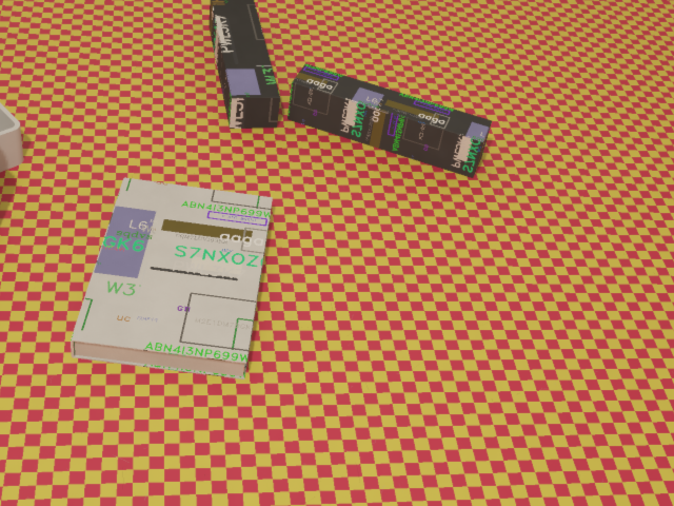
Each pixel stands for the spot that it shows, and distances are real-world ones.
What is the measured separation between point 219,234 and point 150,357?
0.450 ft

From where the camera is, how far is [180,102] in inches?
40.45

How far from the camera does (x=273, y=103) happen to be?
99.6 centimetres

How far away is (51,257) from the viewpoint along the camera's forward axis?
0.85 m

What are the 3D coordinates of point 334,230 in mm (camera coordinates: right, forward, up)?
(-2, 920, 20)

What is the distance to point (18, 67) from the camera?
103.5cm

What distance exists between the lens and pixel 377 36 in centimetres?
116.4

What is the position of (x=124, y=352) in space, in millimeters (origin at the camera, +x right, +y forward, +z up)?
(-158, 775, -74)

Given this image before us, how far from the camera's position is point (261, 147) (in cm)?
99.3

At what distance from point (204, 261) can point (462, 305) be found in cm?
21.8

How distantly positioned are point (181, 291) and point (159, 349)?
0.06 metres

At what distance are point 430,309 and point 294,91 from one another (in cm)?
27.3

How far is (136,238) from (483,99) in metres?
0.43

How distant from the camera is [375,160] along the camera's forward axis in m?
1.00

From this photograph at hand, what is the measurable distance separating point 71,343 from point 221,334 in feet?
0.36

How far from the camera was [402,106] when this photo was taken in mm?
992

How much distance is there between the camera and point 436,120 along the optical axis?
0.98 metres

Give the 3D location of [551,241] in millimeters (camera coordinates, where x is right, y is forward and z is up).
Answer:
(194, 946, 10)
